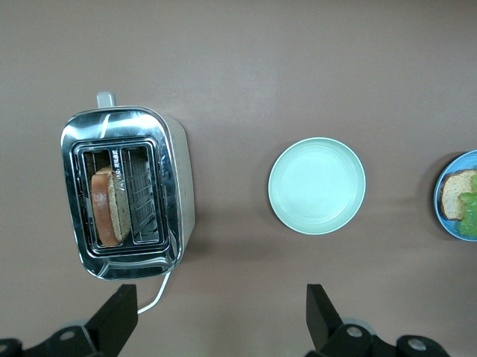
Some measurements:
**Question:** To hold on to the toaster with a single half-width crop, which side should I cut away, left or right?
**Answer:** right

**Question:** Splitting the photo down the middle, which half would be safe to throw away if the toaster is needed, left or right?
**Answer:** right

